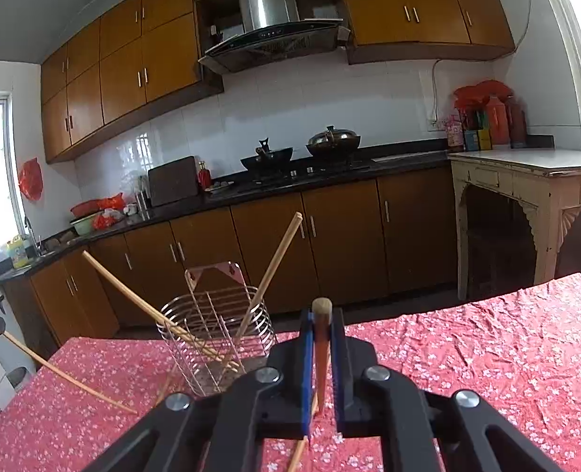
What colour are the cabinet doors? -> The cabinet doors are brown.
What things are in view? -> Cabinets, range hood, two pans, wire basket, wooden sticks, table, bottles, plastic bags, gripper
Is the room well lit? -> Yes, the room is fairly well lit, with bright light at the window on the left.
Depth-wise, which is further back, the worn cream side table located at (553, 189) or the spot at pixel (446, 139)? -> The spot at pixel (446, 139)
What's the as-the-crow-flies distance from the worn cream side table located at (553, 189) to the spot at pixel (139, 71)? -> 2.16 metres
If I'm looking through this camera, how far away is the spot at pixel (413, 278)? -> 1.48 metres
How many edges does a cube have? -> A cube has 12 edges.
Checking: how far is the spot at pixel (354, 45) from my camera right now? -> 1.37 metres
